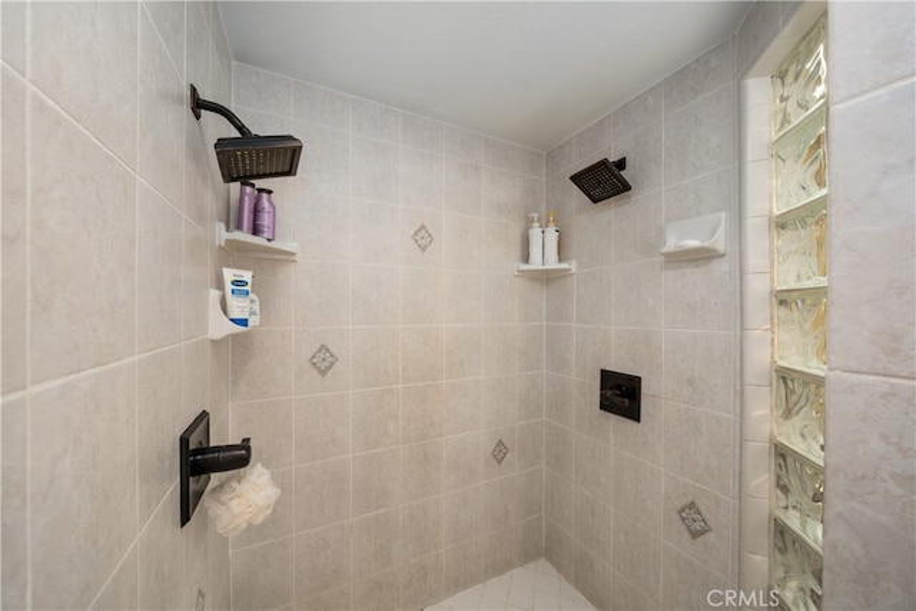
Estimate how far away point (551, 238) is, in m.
1.669
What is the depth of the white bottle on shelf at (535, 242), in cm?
168.4
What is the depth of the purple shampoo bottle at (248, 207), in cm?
107.9
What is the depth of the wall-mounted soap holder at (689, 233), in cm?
113.6
